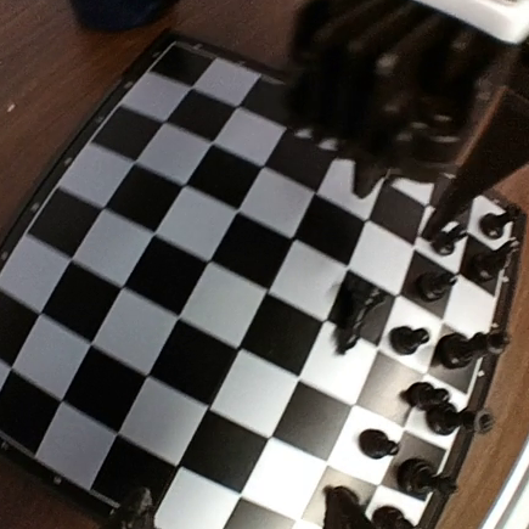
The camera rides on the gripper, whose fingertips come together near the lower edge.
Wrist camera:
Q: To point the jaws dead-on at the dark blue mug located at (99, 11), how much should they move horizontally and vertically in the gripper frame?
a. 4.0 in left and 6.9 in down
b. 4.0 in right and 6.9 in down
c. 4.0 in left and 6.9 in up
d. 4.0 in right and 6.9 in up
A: c
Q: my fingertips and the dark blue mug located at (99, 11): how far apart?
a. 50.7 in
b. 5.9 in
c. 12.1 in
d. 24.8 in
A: c
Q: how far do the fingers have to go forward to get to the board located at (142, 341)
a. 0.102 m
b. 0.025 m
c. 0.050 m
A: a
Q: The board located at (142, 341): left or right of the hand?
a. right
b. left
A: b
